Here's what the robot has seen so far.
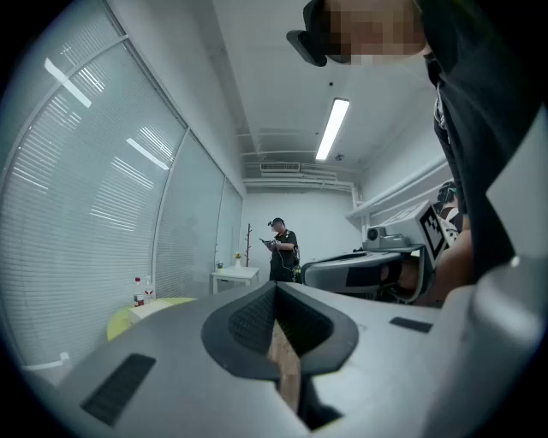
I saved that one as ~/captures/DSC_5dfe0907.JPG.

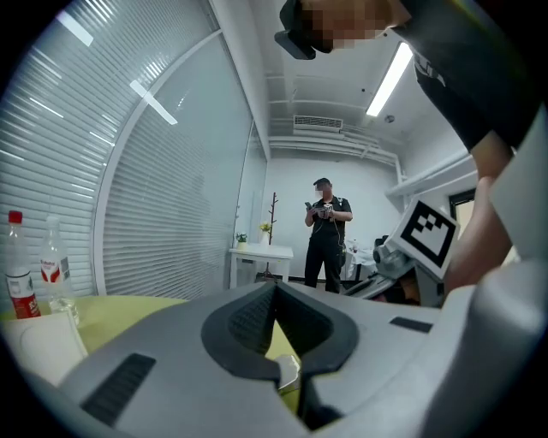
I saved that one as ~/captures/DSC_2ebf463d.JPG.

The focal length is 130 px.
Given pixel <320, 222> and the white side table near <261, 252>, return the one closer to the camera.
the white side table near <261, 252>
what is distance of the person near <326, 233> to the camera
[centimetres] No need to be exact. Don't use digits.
one hundred forty-two centimetres
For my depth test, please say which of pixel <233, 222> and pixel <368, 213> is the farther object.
pixel <368, 213>
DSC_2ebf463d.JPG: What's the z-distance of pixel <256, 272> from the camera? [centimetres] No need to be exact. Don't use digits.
two hundred forty-seven centimetres
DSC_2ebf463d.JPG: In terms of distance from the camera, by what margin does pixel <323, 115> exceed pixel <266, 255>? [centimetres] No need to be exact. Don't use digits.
one hundred one centimetres
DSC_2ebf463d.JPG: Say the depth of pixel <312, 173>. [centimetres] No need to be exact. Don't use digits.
two hundred sixty-two centimetres
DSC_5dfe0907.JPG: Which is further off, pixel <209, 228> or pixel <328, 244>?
pixel <328, 244>
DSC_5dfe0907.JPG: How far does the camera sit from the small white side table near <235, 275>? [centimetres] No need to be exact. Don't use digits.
one hundred seventy-two centimetres
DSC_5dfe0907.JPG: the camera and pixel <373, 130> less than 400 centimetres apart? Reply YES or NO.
YES
